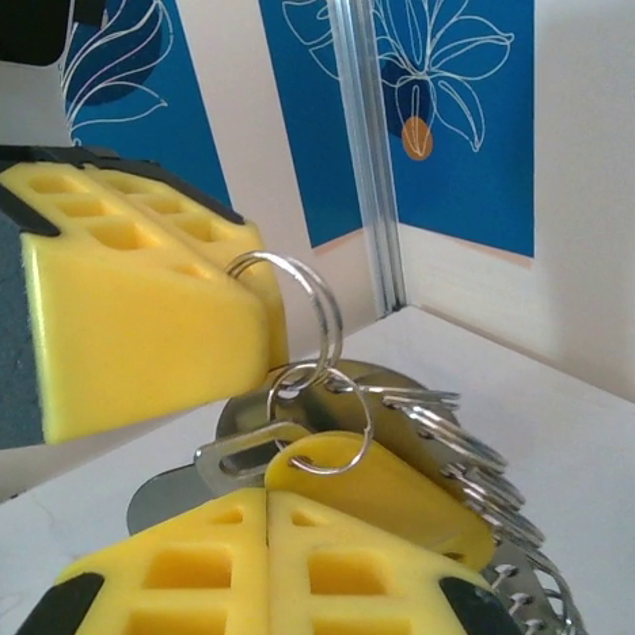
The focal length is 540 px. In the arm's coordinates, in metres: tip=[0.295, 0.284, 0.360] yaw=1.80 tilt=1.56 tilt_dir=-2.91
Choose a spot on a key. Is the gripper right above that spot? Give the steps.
Key: pixel (402, 509)
Going straight down, the gripper lands at: (271, 516)
Offset right in the image: about 0.023 m
Offset up in the image: about 0.003 m
Image right, in the arm's axes = (cos(yaw), sin(yaw)) = (cos(1.80), sin(1.80)) = (-0.227, 0.974)
Image up, in the arm's axes = (-sin(yaw), cos(yaw)) = (-0.974, -0.227)
Move = offset right * image right + offset up * image up = 0.023 * (-0.227, 0.974) + 0.003 * (-0.974, -0.227) = (-0.008, 0.022) m
Target = tip + move = (0.295, 0.284) + (-0.008, 0.022) = (0.287, 0.306) m
Distance to move = sqrt((-0.008)^2 + 0.022^2) = 0.023 m
Lined up (within 0.02 m)? 0.023 >= 0.02, so no
